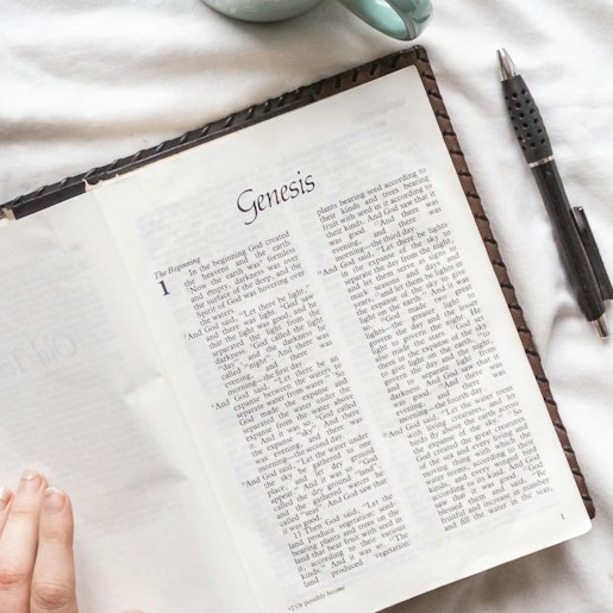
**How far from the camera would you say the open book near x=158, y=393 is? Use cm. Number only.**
72.0

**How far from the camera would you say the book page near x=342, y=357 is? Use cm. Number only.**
72.5

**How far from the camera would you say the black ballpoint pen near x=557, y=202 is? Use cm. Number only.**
73.4

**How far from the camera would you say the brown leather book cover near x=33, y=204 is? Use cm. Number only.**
71.6

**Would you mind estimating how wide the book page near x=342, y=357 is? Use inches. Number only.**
6.0

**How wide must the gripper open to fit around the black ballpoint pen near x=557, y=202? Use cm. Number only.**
1.1

